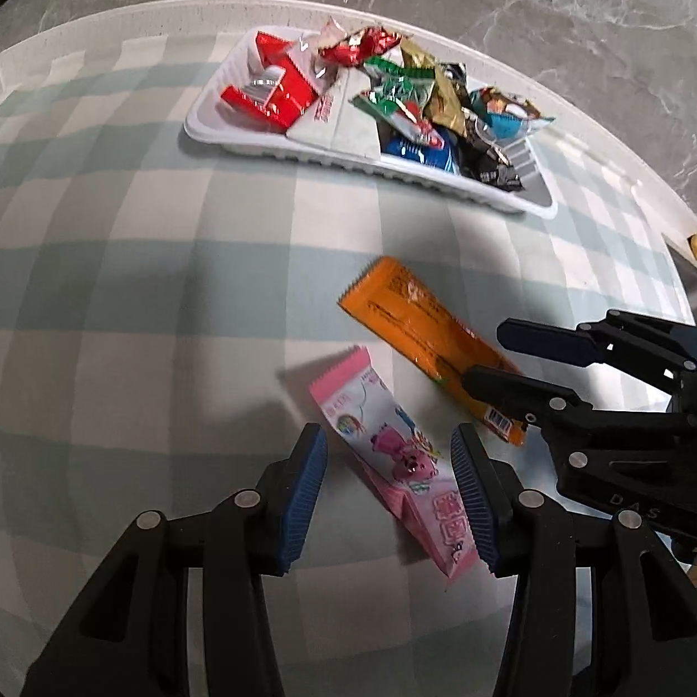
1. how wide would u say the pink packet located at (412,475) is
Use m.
0.030 meters
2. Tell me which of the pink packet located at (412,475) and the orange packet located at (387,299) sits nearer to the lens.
The pink packet
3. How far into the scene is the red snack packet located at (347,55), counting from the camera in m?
0.162 meters
